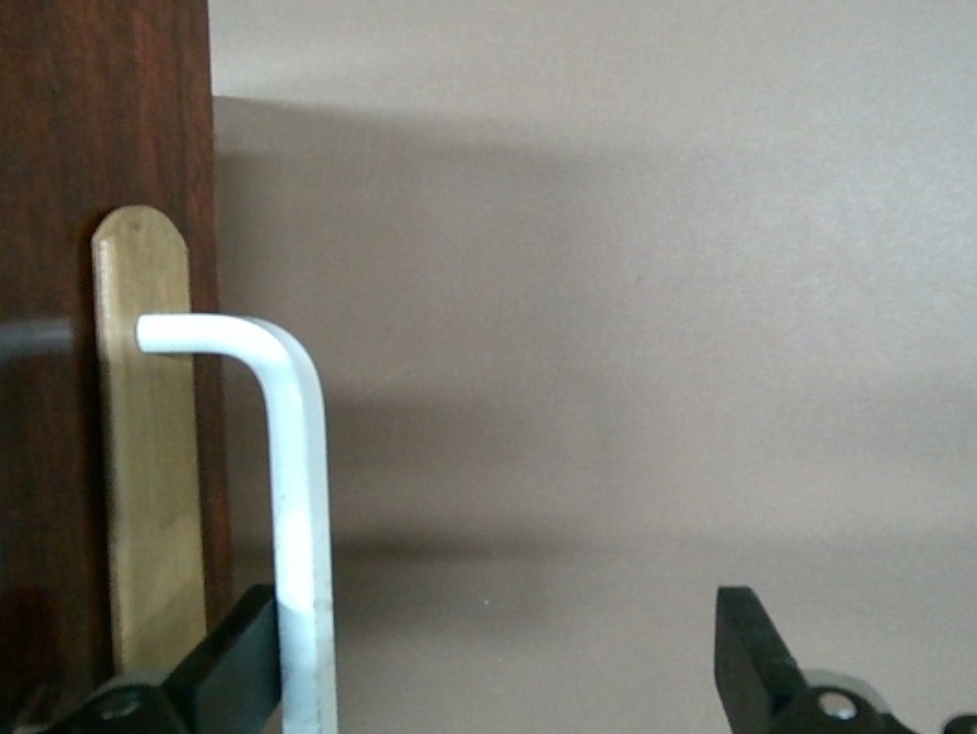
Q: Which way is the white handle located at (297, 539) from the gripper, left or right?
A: left
